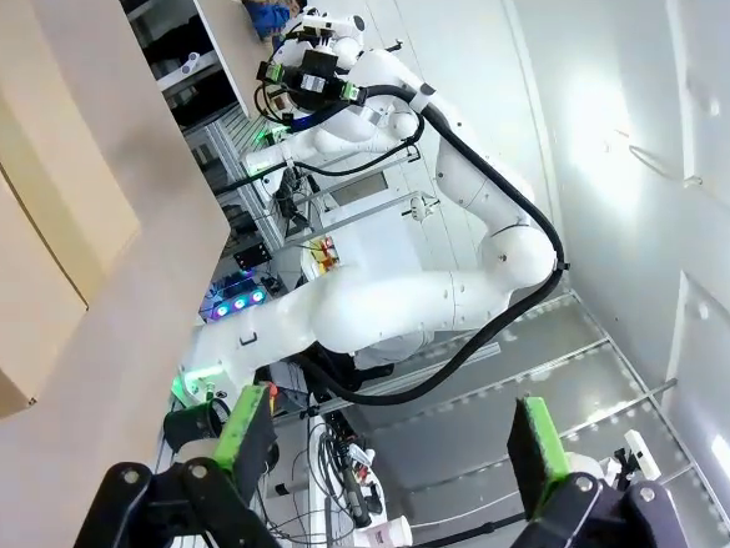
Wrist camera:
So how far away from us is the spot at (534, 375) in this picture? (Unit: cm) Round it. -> Around 342 centimetres.
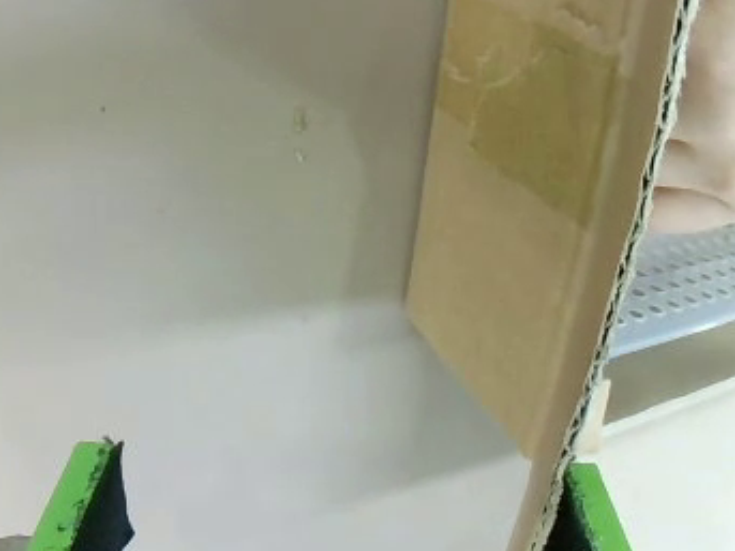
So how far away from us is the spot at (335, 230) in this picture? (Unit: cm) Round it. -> Around 31 centimetres.
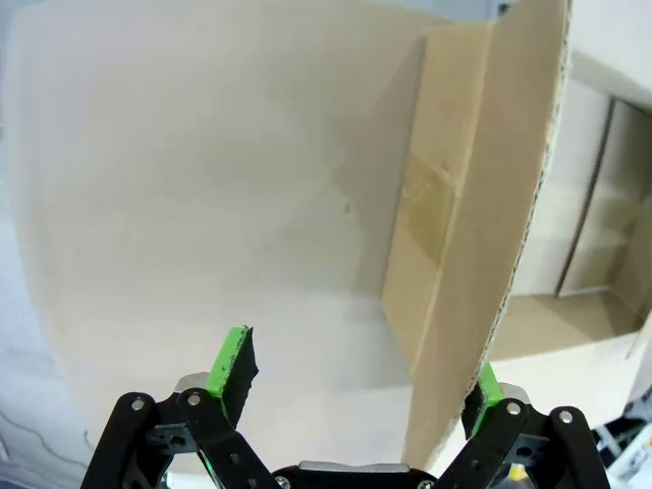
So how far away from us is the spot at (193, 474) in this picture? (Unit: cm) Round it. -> Around 44 centimetres.
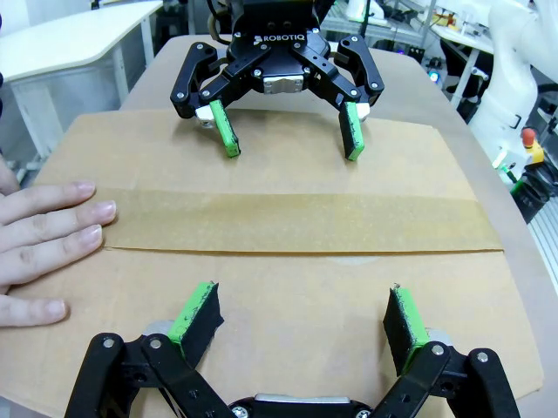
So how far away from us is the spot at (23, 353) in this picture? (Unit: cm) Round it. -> Around 11 centimetres.
